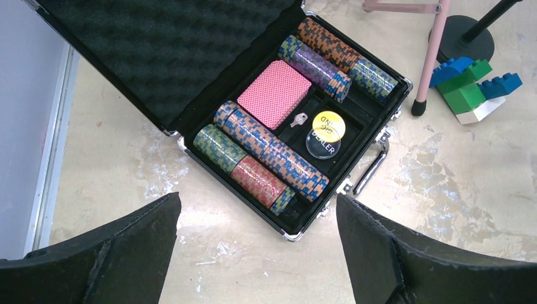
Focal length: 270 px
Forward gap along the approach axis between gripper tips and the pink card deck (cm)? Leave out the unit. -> 25
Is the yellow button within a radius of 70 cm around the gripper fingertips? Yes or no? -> yes
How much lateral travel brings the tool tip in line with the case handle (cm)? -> right: 16
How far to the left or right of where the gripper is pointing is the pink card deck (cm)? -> right: 1
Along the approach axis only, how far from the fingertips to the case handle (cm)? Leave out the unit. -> 17
